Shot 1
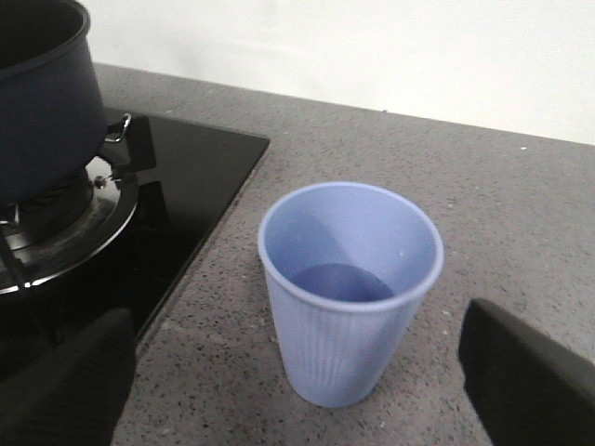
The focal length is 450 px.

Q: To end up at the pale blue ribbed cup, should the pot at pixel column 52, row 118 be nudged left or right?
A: right
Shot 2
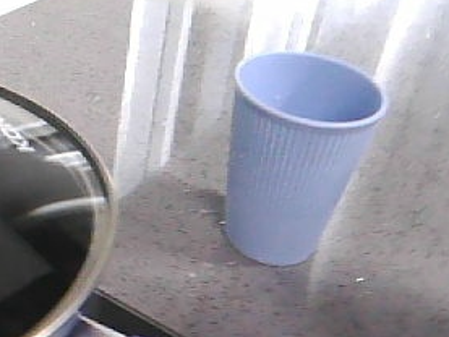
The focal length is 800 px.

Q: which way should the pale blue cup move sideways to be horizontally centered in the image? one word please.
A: left
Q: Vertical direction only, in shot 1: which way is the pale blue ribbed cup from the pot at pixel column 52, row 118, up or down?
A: down
